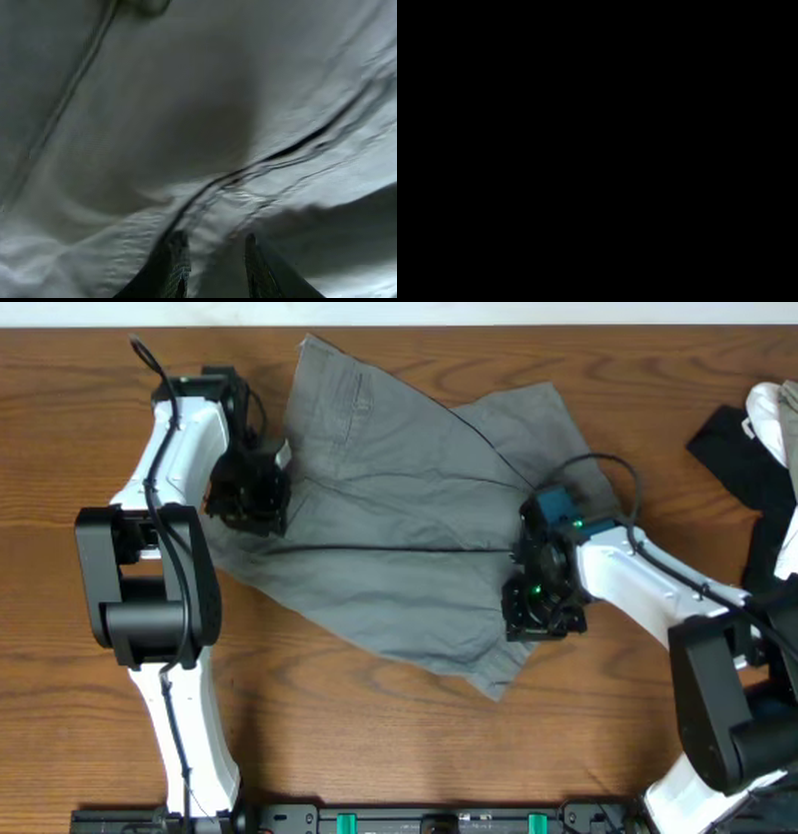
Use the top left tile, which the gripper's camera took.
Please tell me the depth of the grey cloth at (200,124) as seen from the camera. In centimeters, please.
9.7 centimeters

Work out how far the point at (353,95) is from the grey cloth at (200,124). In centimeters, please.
6.0 centimeters

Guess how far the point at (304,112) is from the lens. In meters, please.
0.100 meters

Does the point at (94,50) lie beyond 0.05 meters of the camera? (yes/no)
Yes

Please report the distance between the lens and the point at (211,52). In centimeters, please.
8.4 centimeters

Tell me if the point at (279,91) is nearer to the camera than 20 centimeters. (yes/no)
Yes

